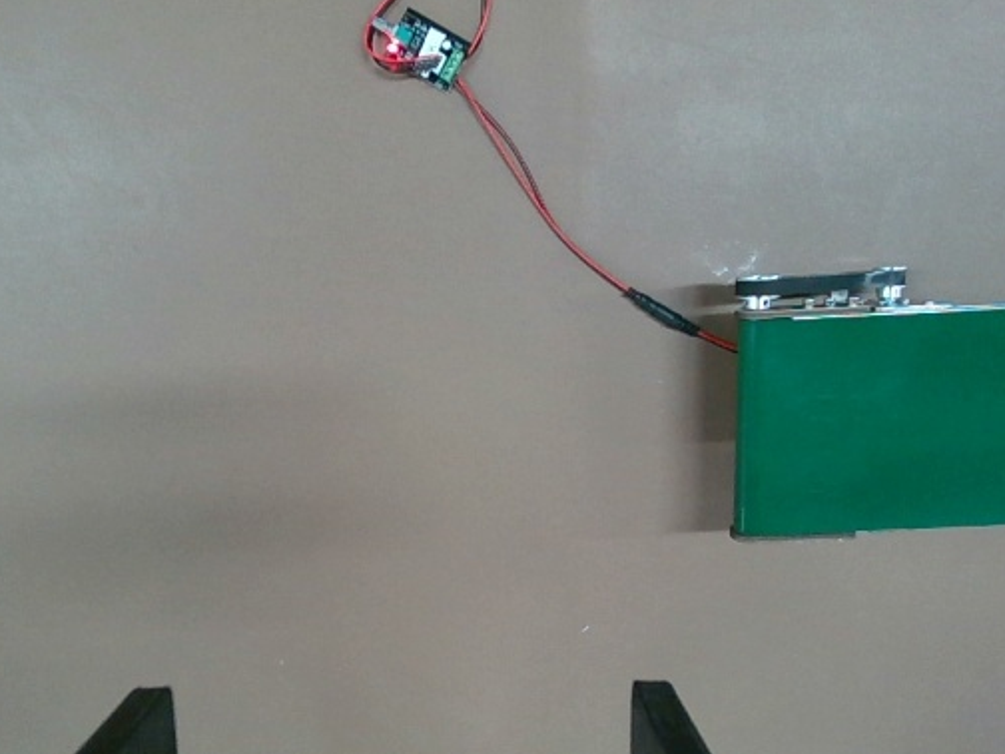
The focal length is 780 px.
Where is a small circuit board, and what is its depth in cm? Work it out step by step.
Pixel: (435, 46)
Opposite edges: (394, 30), (459, 68)
Apparent span = √((459 − 394)² + (68 − 30)²) = 75 px
Real span ≈ 5.0 cm
Depth = focal length × real span ÷ apparent span = 780 × 5.0 ÷ 75 = 52.0 cm
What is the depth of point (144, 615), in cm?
62.5
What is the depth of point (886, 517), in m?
0.518
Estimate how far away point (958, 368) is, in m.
0.498
